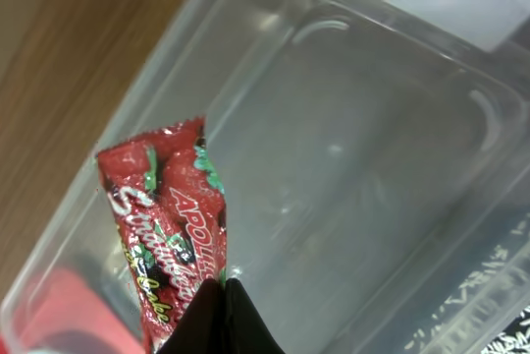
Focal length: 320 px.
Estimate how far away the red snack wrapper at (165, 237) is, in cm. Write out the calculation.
True size ≈ 3.6 cm
Edges: (123, 249), (225, 221)
Size in the image = √((225 − 123)² + (249 − 221)²) = 106 px
Distance = focal length × true size ÷ size in the image = 320 × 3.6 ÷ 106 = 10.9 cm
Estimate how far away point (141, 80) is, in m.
0.29
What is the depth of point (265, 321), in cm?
23.9
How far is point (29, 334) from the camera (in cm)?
32.4
